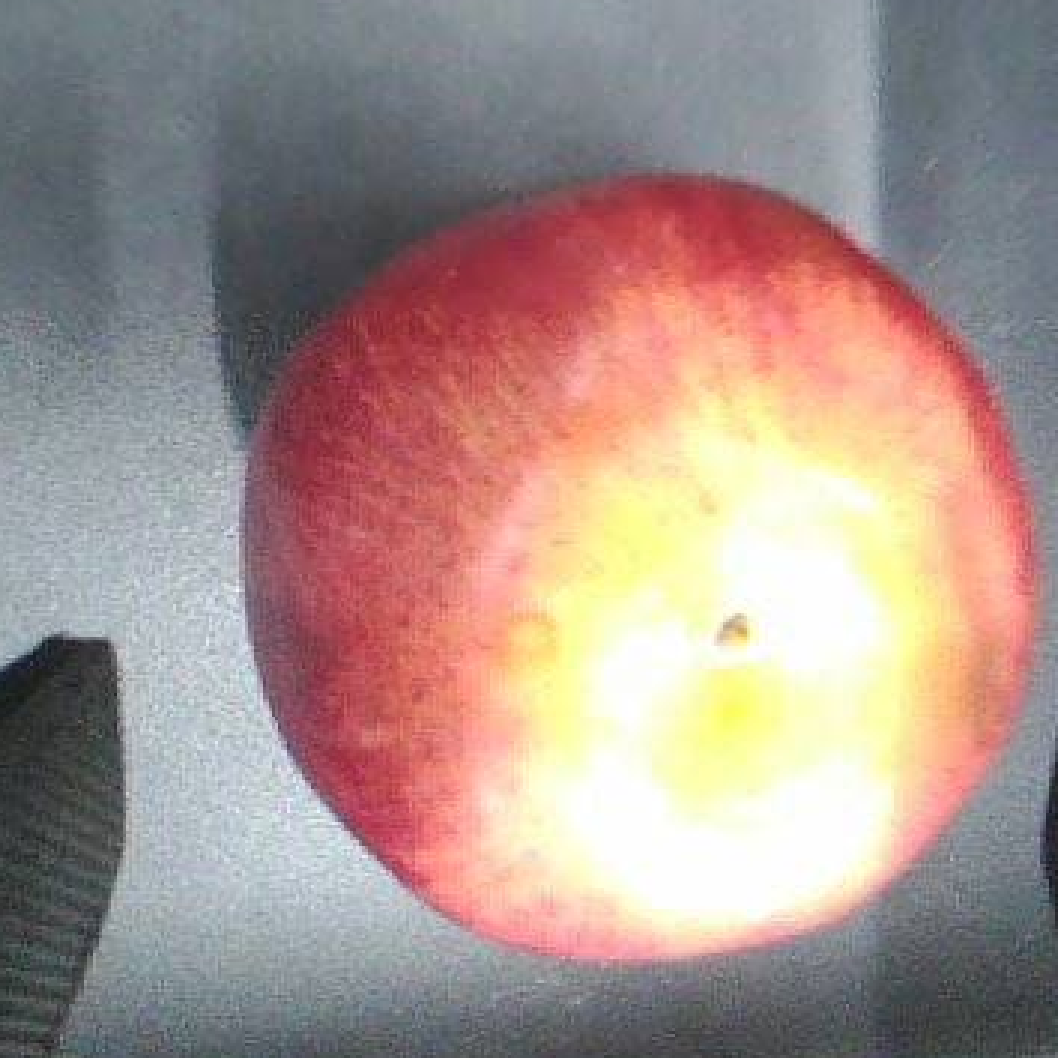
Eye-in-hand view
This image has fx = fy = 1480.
Am I right that the dark red apple @ (641, 563) is wider than 10cm?
Nope.
